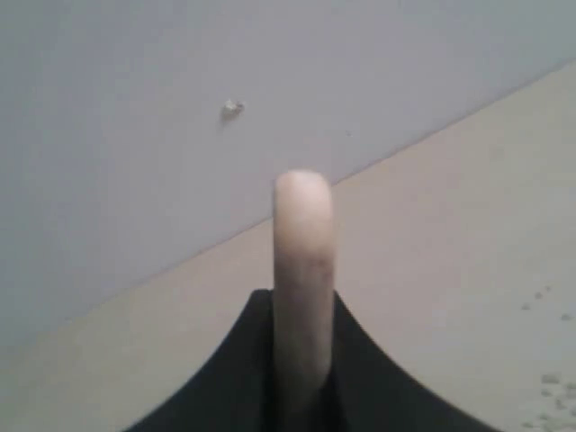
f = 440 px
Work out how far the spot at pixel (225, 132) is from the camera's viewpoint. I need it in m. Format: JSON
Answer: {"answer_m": 0.450}
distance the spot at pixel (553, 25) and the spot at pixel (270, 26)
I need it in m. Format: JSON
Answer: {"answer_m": 0.248}
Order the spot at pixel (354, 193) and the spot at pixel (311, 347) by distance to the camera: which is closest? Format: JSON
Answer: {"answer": "spot at pixel (311, 347)"}
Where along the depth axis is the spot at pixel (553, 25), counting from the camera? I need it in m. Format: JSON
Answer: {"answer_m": 0.390}
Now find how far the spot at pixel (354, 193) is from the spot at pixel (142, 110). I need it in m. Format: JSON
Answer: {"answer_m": 0.225}
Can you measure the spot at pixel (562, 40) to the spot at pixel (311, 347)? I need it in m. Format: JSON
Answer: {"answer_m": 0.430}
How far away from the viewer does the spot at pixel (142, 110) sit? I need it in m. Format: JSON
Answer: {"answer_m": 0.441}
